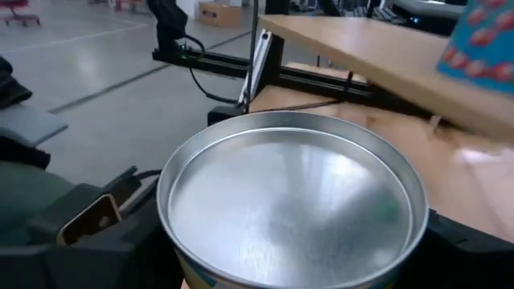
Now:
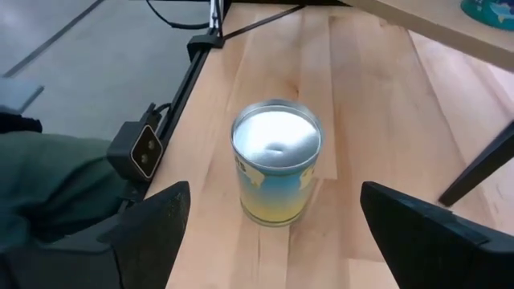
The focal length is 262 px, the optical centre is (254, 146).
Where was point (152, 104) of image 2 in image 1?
[133, 168]
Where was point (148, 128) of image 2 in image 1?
[106, 198]
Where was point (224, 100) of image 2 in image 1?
hidden
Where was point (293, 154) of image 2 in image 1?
out of view
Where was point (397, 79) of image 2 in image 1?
[453, 206]
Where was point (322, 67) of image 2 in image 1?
hidden
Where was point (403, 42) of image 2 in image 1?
[454, 161]
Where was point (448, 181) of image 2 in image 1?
out of view
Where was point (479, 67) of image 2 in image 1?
out of view
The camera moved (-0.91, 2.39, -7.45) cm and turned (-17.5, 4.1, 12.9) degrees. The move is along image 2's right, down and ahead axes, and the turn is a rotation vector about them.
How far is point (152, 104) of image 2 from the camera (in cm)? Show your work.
In image 1: (133, 168)
Lens distortion: small
With the camera's turn undone = (133, 168) rotated by (17.5, -4.1, -12.9) degrees = (108, 117)
Parallax in x = 108 - 152 = -44 px
Pixels from centre = 108 - 254 = -146 px
Depth = (focal length * move right - pixels from centre * move ahead) / parallax = (262 * (-0.91) - (-146) * (-7.45)) / (-44) = (-238.42 - 1087.7) / (-44) = -1326.12 / (-44) = 30.1 cm
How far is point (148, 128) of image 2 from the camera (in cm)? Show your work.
In image 1: (106, 198)
Lens distortion: small
With the camera's turn undone = (106, 198) rotated by (17.5, -4.1, -12.9) degrees = (92, 152)
Parallax in x = 92 - 148 = -56 px
Pixels from centre = 92 - 254 = -162 px
Depth = (focal length * move right - pixels from centre * move ahead) / parallax = (262 * (-0.91) - (-162) * (-7.45)) / (-56) = (-238.42 - 1206.9) / (-56) = -1445.32 / (-56) = 25.8 cm
